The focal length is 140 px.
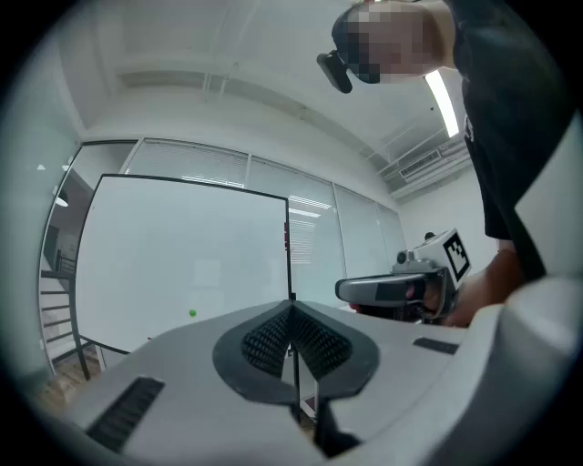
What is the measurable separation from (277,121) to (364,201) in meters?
1.80

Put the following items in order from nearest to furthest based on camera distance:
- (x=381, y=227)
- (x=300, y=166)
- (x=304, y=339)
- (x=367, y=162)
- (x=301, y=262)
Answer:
(x=304, y=339), (x=301, y=262), (x=300, y=166), (x=381, y=227), (x=367, y=162)

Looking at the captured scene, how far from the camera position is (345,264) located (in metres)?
1.48

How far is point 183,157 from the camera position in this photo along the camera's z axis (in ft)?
3.05

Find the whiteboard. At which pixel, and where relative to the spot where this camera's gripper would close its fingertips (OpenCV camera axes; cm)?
(181, 255), offset (-50.6, 5.0, 41.3)

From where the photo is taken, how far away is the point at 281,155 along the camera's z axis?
4.736 ft

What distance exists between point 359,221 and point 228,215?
1.74m

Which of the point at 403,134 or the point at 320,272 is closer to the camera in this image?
the point at 320,272

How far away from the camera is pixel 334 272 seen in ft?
4.49

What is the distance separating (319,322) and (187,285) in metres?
0.67

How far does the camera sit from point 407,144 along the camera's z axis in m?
2.00

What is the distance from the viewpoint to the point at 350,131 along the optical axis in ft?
6.41

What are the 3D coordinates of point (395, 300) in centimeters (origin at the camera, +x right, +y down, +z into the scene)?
(10.7, 7.1, 11.3)

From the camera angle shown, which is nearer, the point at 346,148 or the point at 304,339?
the point at 304,339

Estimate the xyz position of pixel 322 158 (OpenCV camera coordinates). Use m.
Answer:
(0.452, -1.069, 1.818)

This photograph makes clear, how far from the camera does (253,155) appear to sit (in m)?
1.25

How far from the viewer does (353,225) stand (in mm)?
1742

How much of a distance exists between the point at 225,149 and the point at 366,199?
2157 mm

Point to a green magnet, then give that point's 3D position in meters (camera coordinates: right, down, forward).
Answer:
[193,313], at (-0.433, 0.359, 0.479)
